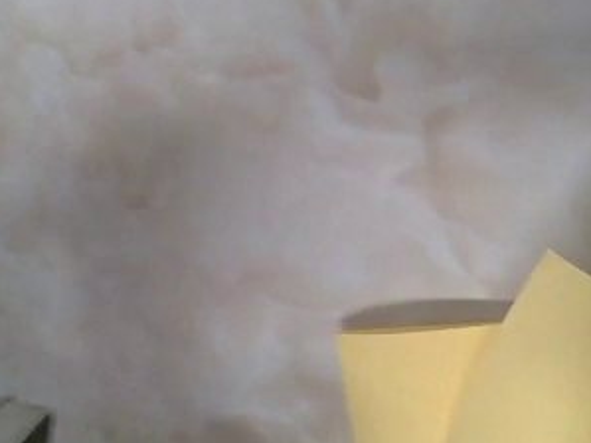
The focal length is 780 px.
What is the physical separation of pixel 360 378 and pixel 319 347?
0.013 meters

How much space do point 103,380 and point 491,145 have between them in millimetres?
152

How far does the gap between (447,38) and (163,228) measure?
0.333 ft

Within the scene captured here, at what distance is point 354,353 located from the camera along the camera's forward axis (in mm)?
175

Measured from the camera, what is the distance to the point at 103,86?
23.2cm

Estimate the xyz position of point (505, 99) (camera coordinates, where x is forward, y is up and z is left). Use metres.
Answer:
(0.145, 0.023, -0.039)

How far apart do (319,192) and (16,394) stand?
16.7cm

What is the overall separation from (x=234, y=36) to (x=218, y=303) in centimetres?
6.9

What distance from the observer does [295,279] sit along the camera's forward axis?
0.609ft

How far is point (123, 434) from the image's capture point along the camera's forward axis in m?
0.241

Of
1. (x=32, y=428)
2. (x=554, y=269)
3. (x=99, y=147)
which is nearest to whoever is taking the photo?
(x=554, y=269)

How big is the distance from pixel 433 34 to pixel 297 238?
58 millimetres

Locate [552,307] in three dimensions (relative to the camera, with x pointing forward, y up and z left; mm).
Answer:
(132, -15, -44)

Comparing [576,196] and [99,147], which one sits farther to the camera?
[99,147]

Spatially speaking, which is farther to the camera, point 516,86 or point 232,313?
point 232,313

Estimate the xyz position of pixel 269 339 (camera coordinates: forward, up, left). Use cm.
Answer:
(19.3, -2.9, 0.6)

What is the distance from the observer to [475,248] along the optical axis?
152 millimetres

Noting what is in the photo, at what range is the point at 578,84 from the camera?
0.136 m

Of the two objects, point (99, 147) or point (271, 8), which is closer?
point (271, 8)

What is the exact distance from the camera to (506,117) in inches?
5.73

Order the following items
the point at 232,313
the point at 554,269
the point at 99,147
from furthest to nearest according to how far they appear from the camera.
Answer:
the point at 99,147
the point at 232,313
the point at 554,269

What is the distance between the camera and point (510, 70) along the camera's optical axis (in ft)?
0.472

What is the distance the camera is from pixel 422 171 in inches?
6.27
